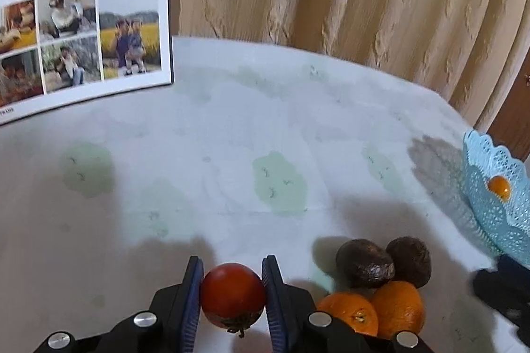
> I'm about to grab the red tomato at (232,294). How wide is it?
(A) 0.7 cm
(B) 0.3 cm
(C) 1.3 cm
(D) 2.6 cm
(D)
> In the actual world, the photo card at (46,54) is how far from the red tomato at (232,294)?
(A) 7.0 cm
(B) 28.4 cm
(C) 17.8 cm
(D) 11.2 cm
(B)
